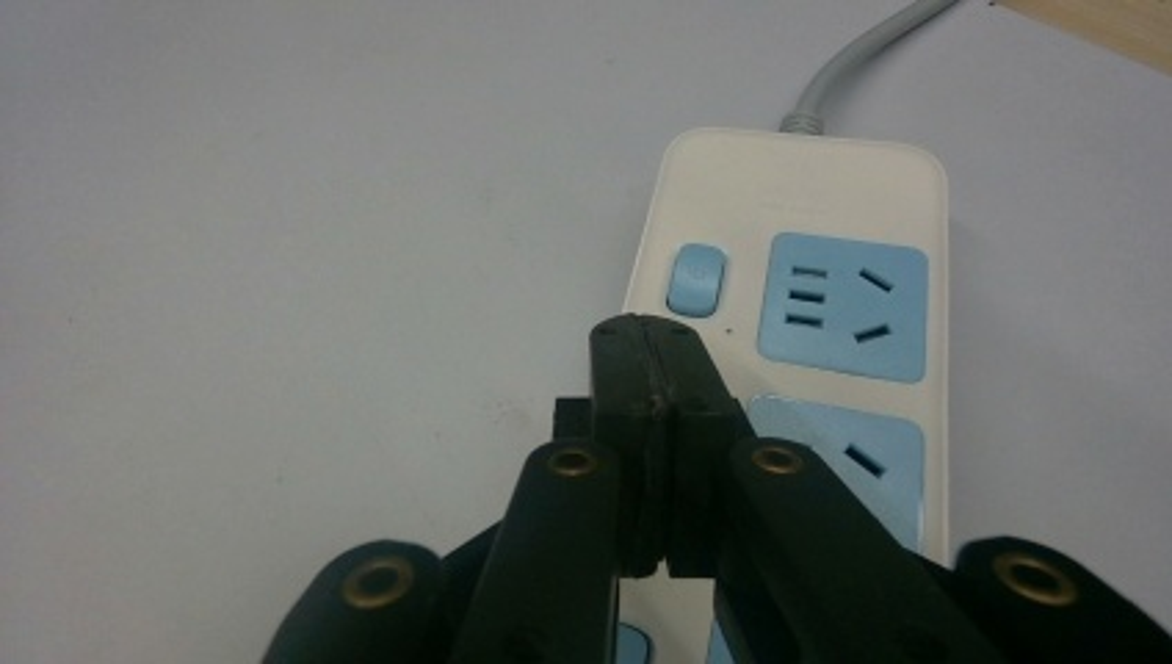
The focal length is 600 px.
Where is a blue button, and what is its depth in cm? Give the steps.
Location: (697, 272)
Opposite edges: (671, 275), (720, 285)
Size in the image = sqrt((720 - 671)^2 + (285 - 275)^2) = 50 px
Physical size: about 1.1 cm
Distance from the camera = focal length * physical size / size in the image = 600 * 1.1 / 50 = 13.2 cm
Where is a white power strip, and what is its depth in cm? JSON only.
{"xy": [791, 261], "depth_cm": 13.8}
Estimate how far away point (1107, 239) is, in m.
0.160
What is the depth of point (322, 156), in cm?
22.4
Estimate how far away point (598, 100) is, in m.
0.216
